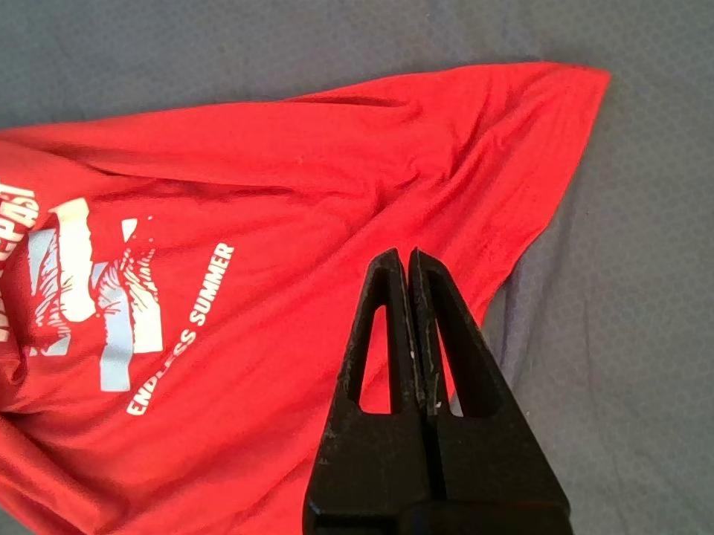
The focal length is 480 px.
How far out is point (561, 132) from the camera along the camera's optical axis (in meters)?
0.296

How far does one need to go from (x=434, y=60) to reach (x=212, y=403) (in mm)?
267

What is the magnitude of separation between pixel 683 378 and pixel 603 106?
180mm

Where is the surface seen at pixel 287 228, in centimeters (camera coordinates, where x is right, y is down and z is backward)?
(-4.6, -2.6, -31.7)

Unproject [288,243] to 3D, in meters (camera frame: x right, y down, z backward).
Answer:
(-0.045, -0.016, -0.317)

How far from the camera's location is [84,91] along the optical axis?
338mm

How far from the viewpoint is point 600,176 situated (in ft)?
0.986

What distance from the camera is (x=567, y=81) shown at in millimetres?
295

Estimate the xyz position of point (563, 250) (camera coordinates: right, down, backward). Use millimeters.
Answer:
(131, -11, -302)

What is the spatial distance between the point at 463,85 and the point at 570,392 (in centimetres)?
20.9

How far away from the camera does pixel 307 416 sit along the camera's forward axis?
1.010 feet

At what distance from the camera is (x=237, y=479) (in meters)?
0.310

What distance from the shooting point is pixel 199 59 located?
0.326 meters

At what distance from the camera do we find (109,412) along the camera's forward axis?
1.053 feet

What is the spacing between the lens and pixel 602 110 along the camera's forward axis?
0.301 m

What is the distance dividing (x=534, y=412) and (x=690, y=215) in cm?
15.8

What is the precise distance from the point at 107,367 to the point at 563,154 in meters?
0.328

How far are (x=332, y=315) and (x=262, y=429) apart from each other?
8.7 centimetres
